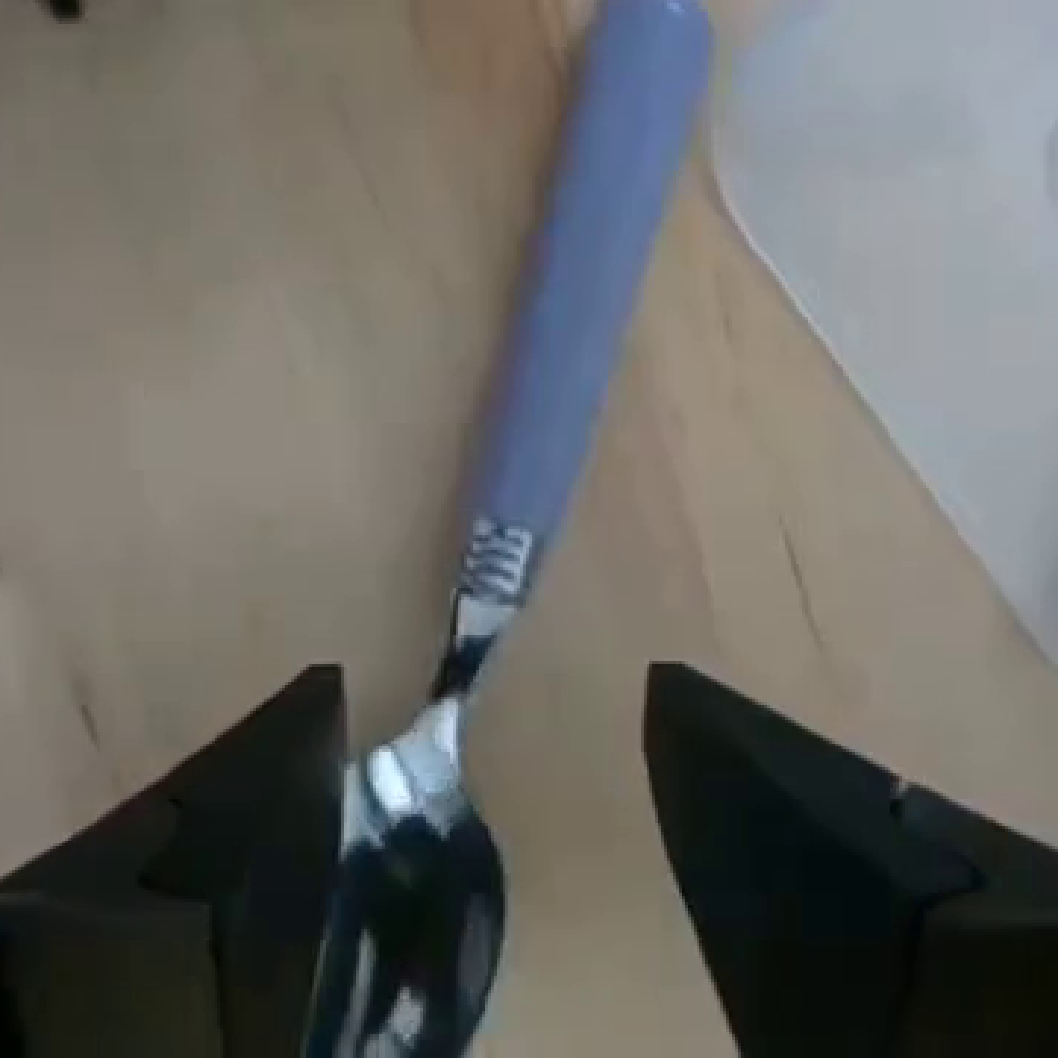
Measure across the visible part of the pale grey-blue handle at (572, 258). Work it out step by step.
Actual span ≈ 1.6 cm
Edges: (534, 248), (642, 277)
Span in pixels = sqrt((642 - 534)^2 + (277 - 248)^2) = 112 px
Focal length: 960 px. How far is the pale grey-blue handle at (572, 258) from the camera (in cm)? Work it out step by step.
Depth = focal length * actual span / span in pixels = 960 * 1.6 / 112 = 13.7 cm
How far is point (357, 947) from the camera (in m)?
0.12
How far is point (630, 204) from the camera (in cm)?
13.4
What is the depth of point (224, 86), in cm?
13.3
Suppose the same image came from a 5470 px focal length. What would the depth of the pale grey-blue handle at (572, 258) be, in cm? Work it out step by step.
Depth = focal length * actual span / span in pixels = 5470 * 1.6 / 112 = 78.1 cm
